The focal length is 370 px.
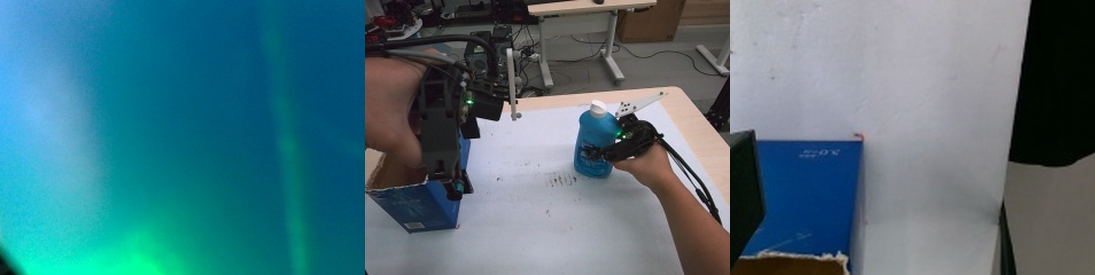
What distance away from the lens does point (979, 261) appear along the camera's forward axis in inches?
16.41

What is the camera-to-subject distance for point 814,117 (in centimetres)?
33.8

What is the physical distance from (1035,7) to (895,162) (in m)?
0.218

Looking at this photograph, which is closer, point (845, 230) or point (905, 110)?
point (845, 230)

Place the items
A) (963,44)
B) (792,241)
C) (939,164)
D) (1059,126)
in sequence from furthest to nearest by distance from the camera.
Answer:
1. (1059,126)
2. (939,164)
3. (963,44)
4. (792,241)

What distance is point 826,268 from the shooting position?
20.8cm

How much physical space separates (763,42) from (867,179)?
0.157m

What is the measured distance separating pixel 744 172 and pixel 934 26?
0.258 metres

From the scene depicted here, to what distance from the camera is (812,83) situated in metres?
0.327

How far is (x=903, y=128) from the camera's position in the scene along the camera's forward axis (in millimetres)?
349

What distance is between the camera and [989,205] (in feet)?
1.279

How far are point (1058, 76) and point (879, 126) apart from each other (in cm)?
20.3

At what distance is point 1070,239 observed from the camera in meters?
1.199

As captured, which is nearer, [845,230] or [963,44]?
[845,230]

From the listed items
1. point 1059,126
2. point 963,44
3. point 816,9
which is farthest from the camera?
point 1059,126

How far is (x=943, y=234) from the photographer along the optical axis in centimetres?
39.8

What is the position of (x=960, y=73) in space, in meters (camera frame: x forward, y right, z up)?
(0.335, 0.043, 0.057)

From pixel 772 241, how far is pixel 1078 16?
353mm

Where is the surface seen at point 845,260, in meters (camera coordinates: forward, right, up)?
(0.202, -0.037, -0.067)

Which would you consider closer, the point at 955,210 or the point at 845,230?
the point at 845,230

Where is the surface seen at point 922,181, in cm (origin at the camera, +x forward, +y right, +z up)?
(37.2, 1.0, -4.4)

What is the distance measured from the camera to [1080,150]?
17.61 inches

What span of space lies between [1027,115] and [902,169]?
164 millimetres
